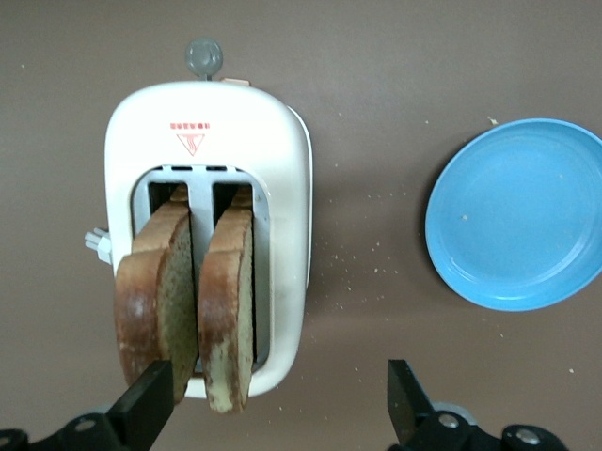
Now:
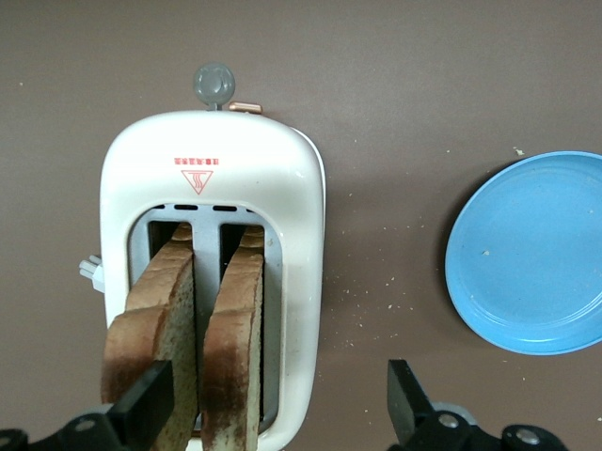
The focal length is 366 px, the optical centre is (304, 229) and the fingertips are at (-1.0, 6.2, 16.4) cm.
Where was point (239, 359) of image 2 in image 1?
[230, 286]
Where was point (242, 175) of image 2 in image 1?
[231, 137]
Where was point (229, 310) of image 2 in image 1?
[221, 250]
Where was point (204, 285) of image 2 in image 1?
[200, 238]
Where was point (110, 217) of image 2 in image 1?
[114, 179]
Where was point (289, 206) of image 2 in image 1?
[274, 165]
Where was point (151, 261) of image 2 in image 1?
[152, 216]
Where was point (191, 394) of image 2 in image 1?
[191, 336]
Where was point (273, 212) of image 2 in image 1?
[260, 171]
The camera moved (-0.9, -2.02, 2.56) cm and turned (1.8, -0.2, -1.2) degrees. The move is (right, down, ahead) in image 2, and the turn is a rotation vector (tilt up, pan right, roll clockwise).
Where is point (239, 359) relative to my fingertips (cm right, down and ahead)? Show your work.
Match in image 1: (230, 286)
Lens distortion: small
Corrected for the turn = (230, 286) rotated by (-1.8, 0.2, 1.2) degrees = (230, 296)
Parallax in y = 296 - 359 = -63 px
Pixels from centre = 296 - 229 = 67 px
Depth = (focal length * move down - pixels from centre * move ahead) / parallax = (366 * (-2.02) - 67 * 2.56) / (-63) = (-739.32 - 171.52) / (-63) = -910.84 / (-63) = 14.5 cm
Right of the camera = (x - centre x) * depth / focal length = (239 - 304) * 14.5 / 366 = -2.6 cm
Down from the camera = (y - centre y) * depth / focal length = (359 - 229) * 14.5 / 366 = 5.2 cm
Offset = (right, down, depth) - fingertips = (-2.6, 5.2, 14.5) - (-1.0, 6.2, 16.4) = (-1.6, -1.0, -1.9) cm
Would closing now pinch that exact spot? maybe
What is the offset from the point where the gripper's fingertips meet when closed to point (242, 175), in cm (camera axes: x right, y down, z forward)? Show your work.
Match in image 1: (231, 137)
Lens distortion: small
Corrected for the turn = (231, 137) rotated by (-1.8, 0.2, 1.2) degrees = (235, 148)
Parallax in y = 148 - 175 = -27 px
Pixels from centre = 148 - 229 = -81 px
Depth = (focal length * move down - pixels from centre * move ahead) / parallax = (366 * (-2.02) - (-81) * 2.56) / (-27) = (-739.32 - (-207.36)) / (-27) = -531.96 / (-27) = 19.7 cm
Right of the camera = (x - centre x) * depth / focal length = (242 - 304) * 19.7 / 366 = -3.3 cm
Down from the camera = (y - centre y) * depth / focal length = (175 - 229) * 19.7 / 366 = -2.9 cm
Offset = (right, down, depth) - fingertips = (-3.3, -2.9, 19.7) - (-1.0, 6.2, 16.4) = (-2.3, -9.1, 3.3) cm
Would closing now pinch that exact spot? no
